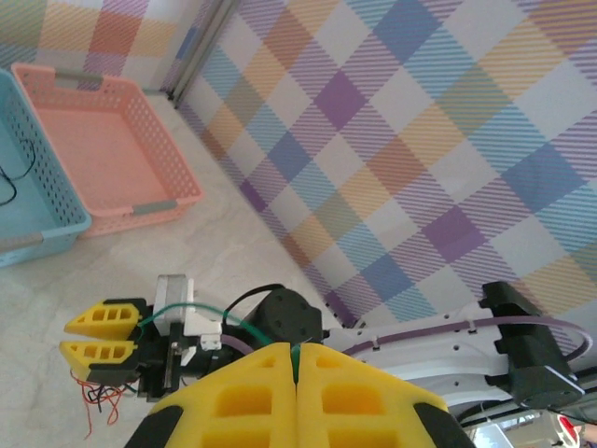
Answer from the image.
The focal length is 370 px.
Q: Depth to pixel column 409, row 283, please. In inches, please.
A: 30.9
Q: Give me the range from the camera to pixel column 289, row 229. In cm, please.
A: 90.4
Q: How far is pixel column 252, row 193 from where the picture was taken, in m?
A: 0.933
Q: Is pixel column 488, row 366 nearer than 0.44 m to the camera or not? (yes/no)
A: yes
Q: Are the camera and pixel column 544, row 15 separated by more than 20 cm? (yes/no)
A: yes
